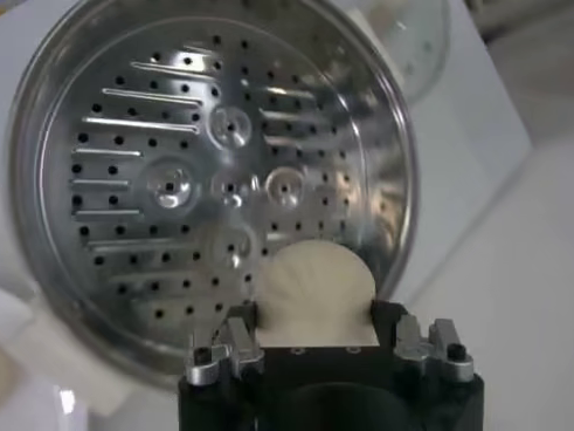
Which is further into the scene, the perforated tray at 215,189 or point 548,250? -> point 548,250
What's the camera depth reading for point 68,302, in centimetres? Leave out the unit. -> 25.8
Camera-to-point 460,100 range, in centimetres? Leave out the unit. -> 63.7
